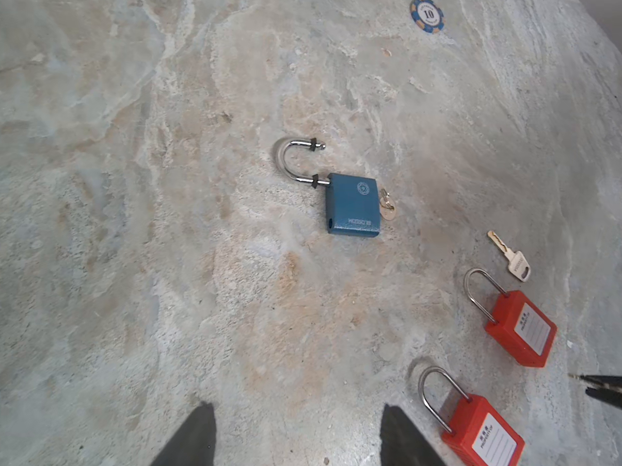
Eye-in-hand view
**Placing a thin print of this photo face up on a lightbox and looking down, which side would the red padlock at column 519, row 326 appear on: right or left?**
Right

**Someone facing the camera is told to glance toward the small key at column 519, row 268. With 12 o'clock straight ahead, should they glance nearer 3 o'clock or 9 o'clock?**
9 o'clock

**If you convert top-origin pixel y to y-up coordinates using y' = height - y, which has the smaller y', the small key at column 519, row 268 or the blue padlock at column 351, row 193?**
The small key

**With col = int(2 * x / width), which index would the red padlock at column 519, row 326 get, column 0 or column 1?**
Column 1

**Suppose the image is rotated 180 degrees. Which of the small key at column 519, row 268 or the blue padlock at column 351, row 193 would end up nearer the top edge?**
The small key

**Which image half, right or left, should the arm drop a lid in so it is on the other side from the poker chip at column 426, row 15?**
Left

